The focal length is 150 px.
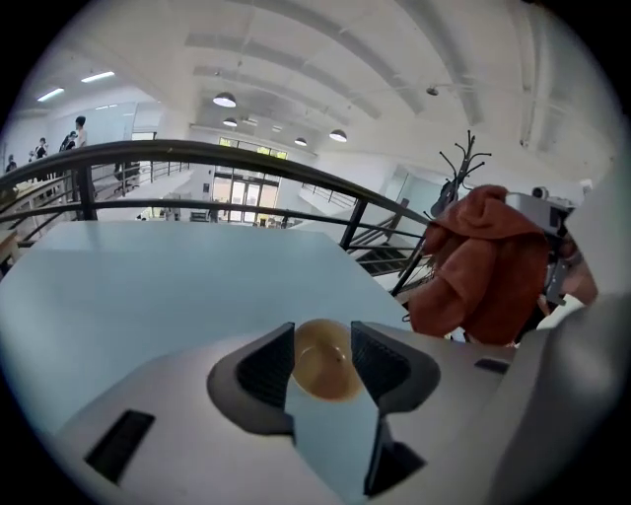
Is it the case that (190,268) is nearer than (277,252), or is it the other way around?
(190,268)

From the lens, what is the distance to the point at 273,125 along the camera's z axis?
15.792 feet

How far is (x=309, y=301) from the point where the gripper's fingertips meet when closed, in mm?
218

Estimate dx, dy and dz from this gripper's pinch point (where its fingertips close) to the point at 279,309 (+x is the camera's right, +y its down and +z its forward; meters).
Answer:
(-0.083, 0.059, 0.166)

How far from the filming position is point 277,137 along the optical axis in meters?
5.289

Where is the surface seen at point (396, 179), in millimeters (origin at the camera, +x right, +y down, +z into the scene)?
(2905, -2701, 4815)

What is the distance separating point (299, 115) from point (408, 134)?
13.231 feet

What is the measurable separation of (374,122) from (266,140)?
4.289 metres

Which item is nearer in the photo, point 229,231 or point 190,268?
point 190,268

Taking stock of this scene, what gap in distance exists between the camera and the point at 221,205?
1.746 ft

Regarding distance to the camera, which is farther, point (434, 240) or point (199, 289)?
point (199, 289)

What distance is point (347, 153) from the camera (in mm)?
5073

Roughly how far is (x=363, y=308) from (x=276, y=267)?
0.244m

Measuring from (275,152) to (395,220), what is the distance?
18.967ft

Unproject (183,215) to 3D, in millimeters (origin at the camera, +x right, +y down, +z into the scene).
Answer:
(-5739, -1565, 5016)

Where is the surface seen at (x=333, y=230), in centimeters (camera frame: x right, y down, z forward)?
(29.5, -40.9, 277.1)

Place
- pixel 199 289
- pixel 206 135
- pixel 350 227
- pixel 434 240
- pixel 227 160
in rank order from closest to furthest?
pixel 434 240 → pixel 199 289 → pixel 227 160 → pixel 350 227 → pixel 206 135

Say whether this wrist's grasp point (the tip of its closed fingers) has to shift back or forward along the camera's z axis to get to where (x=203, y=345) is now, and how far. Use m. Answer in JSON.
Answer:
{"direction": "forward", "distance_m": 0.056}

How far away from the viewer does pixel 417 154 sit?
3.107 m

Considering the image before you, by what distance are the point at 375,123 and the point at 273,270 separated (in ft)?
19.680

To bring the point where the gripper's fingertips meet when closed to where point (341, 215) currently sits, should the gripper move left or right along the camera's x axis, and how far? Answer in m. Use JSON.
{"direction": "right", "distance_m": 0.453}

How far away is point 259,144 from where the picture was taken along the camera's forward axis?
5.329m

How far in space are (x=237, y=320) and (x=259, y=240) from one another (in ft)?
0.987

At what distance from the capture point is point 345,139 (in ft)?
12.168

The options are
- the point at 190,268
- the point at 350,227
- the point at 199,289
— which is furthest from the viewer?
the point at 350,227

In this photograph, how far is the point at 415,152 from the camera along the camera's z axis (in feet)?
10.296

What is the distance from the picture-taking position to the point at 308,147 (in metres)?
6.004
